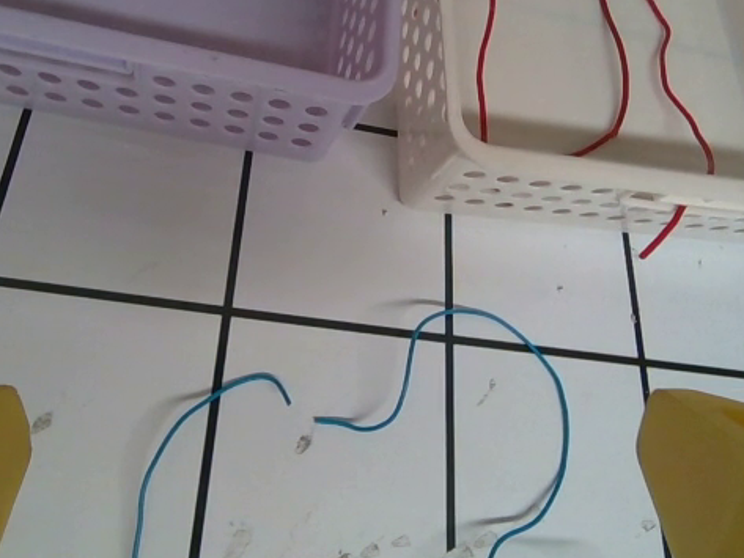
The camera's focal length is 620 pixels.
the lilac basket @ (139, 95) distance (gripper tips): 7.3 inches
